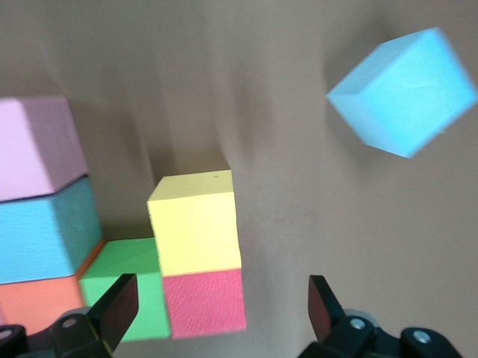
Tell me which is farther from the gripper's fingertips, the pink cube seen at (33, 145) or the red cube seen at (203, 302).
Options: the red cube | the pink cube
the pink cube

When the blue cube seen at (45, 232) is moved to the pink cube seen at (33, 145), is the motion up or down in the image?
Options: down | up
up

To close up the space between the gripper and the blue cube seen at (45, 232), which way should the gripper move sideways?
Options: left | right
left

